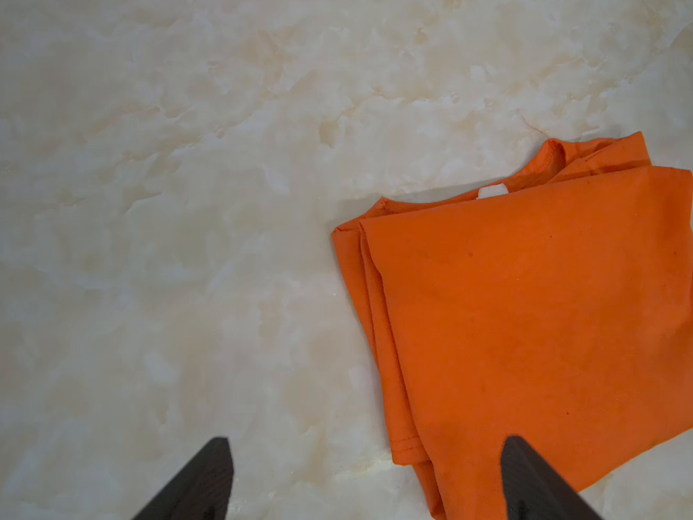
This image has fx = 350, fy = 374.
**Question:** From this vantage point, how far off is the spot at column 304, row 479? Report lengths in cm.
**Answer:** About 22.3cm.

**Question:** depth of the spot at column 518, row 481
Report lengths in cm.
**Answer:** About 8.4cm.

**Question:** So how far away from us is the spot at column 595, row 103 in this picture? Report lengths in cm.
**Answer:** About 28.4cm.

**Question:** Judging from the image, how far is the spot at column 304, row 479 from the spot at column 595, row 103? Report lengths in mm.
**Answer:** About 352mm.

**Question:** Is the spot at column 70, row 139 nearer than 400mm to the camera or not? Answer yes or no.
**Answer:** Yes.

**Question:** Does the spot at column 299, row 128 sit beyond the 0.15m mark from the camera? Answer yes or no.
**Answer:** Yes.

